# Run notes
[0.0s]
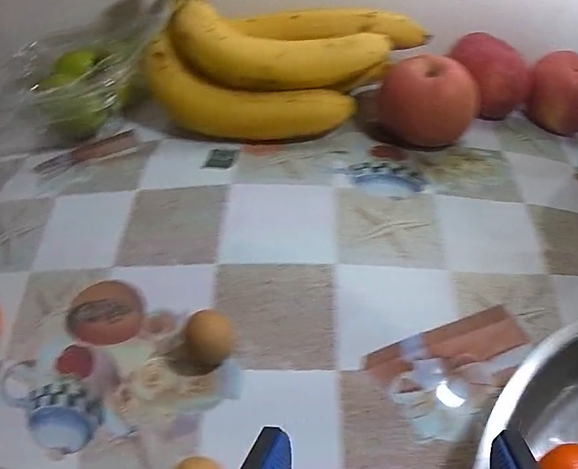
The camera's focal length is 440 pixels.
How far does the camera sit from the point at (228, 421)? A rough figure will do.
19 centimetres
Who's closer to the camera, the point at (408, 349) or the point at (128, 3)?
the point at (408, 349)
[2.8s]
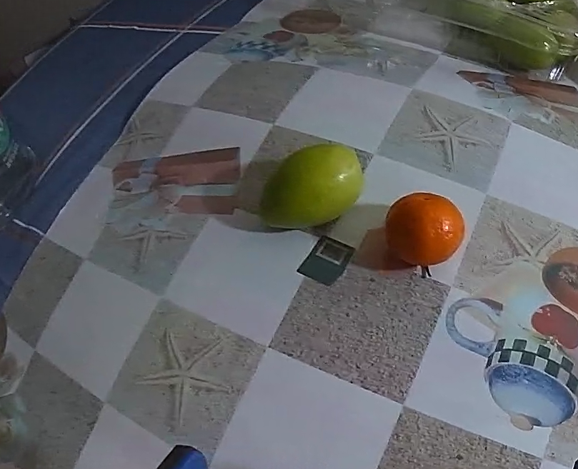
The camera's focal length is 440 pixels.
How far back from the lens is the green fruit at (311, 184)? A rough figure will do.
20 centimetres
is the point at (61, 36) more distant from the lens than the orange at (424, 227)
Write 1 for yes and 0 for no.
1
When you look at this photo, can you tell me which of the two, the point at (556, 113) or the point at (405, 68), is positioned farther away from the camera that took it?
the point at (405, 68)
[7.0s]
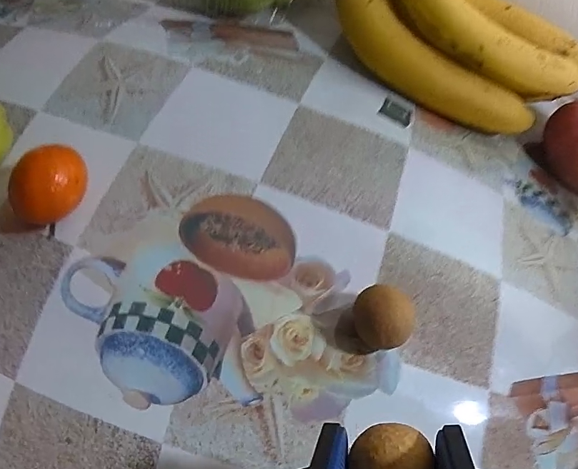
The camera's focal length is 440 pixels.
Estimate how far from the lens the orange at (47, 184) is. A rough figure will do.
16 centimetres
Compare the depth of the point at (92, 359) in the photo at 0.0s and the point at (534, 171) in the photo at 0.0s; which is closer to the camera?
the point at (92, 359) in the photo at 0.0s
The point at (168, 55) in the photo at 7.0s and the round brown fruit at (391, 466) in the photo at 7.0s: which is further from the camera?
the point at (168, 55) in the photo at 7.0s
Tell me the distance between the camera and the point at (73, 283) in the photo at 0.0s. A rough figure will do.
25 centimetres
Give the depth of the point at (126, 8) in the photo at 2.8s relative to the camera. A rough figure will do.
46 centimetres
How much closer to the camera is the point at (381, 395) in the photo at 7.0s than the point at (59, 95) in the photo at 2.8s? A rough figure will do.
20 centimetres
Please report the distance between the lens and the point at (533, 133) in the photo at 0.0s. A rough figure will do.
34 centimetres
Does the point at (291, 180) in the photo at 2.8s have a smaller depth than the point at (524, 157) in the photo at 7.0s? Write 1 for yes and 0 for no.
1
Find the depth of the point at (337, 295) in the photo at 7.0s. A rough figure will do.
19 centimetres
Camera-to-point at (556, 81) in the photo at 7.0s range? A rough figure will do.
24 centimetres
